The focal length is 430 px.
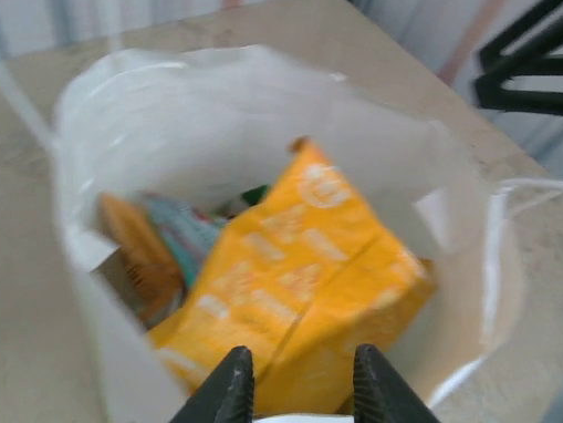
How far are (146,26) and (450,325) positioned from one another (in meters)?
0.60

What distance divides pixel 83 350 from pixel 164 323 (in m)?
0.23

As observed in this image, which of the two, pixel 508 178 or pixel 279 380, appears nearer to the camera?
pixel 279 380

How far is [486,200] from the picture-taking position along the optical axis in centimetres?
22.0

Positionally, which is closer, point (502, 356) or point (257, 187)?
point (257, 187)

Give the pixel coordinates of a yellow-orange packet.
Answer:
[291, 275]

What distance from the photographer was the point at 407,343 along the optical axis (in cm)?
25.3

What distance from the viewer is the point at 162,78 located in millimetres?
239

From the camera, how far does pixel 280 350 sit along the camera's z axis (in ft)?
0.67

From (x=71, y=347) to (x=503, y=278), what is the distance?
34.2cm

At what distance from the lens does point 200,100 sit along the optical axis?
263 millimetres

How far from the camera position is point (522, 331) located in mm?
488

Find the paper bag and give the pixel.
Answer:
(169, 109)

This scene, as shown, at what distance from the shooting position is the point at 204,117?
27.6 cm

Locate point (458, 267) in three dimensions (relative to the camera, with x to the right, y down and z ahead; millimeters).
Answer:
(98, 31, 234)

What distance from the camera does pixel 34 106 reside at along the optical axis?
1.661 feet

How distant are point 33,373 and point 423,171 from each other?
34.0 centimetres

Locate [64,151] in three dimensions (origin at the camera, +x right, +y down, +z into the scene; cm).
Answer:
(-9.4, -2.6, 19.0)

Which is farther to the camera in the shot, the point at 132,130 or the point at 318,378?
the point at 132,130
